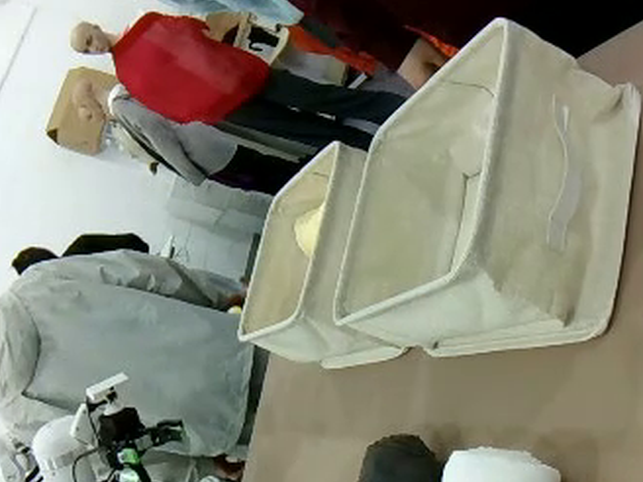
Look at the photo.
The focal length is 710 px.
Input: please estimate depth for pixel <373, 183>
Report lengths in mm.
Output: It's roughly 750 mm from the lens.
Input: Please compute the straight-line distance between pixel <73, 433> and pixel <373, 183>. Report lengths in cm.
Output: That's roughly 77.9 cm.
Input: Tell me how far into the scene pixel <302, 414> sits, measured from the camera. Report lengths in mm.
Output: Pixel <302, 414> sits about 1048 mm away.
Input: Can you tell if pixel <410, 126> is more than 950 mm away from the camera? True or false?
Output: False
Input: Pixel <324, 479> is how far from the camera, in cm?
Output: 89.1 cm.
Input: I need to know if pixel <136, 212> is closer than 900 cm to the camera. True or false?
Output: True
